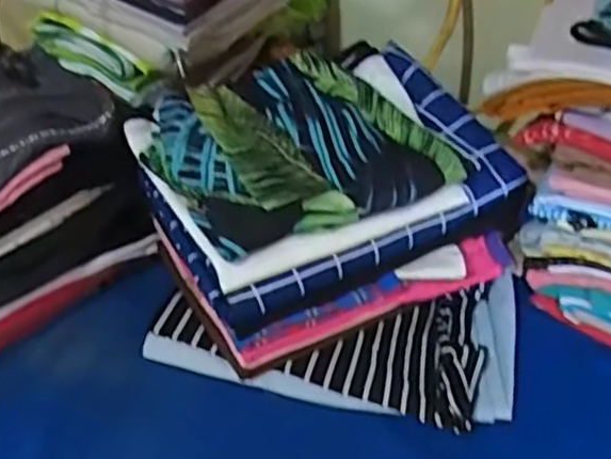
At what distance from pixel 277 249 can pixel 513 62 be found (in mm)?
256

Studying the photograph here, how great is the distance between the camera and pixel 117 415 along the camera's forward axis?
0.594 meters

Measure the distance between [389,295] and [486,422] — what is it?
5.33 inches

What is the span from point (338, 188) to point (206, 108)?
15.5 centimetres

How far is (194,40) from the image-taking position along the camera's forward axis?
2.448ft

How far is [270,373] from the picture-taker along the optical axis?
24.60 inches

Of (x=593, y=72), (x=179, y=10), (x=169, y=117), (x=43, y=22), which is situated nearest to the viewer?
(x=593, y=72)

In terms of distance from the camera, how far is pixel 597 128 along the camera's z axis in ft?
1.919

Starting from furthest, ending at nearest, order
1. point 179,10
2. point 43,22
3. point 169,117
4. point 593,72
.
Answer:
point 43,22 → point 179,10 → point 169,117 → point 593,72

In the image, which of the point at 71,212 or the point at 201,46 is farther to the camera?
the point at 201,46

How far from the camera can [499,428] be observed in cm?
59.9

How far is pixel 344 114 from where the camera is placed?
25.77 inches

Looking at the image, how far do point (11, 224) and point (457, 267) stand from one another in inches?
15.58

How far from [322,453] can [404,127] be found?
11.70 inches

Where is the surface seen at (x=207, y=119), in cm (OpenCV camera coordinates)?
(-8.8, -9.9, 63.8)

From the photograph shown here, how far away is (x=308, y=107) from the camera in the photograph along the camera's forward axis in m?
0.655

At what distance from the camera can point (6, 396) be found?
59.2 centimetres

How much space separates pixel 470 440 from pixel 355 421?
95 millimetres

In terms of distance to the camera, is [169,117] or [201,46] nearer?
[169,117]

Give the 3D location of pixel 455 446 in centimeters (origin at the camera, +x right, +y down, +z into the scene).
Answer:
(12.1, 17.5, 57.9)

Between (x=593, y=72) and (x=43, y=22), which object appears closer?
(x=593, y=72)

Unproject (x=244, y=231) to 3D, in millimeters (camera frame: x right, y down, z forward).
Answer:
(-47, 1, 549)

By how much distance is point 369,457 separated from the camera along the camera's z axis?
0.581 metres
